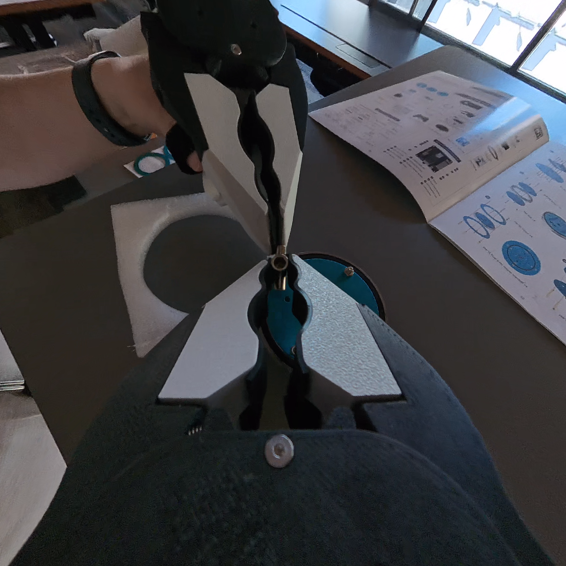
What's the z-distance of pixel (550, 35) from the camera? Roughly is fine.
208 cm
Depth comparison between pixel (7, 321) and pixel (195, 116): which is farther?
pixel (7, 321)
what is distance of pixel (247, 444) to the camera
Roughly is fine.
5 cm
